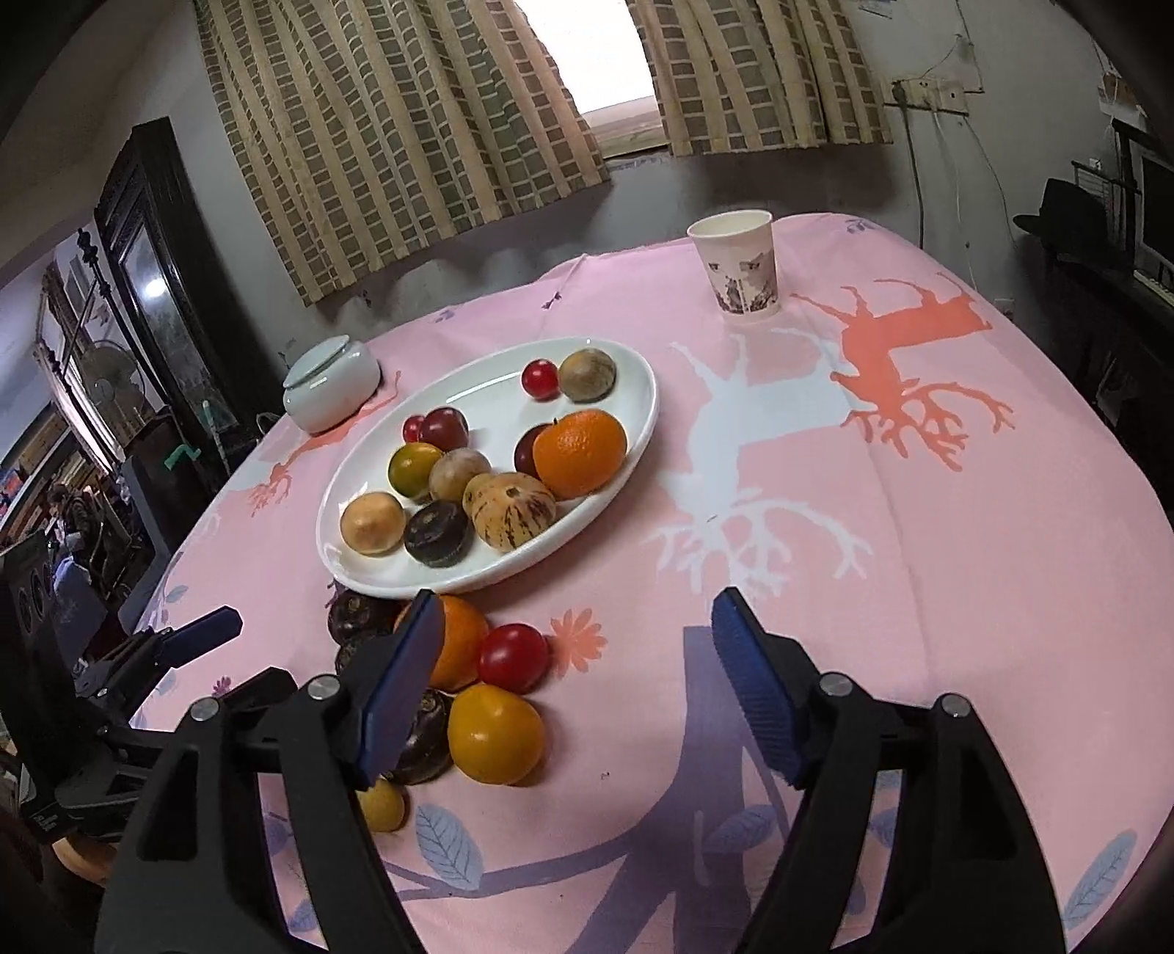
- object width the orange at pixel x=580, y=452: 1.8in
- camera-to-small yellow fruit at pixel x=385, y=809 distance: 5.4in
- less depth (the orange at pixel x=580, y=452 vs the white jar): The orange
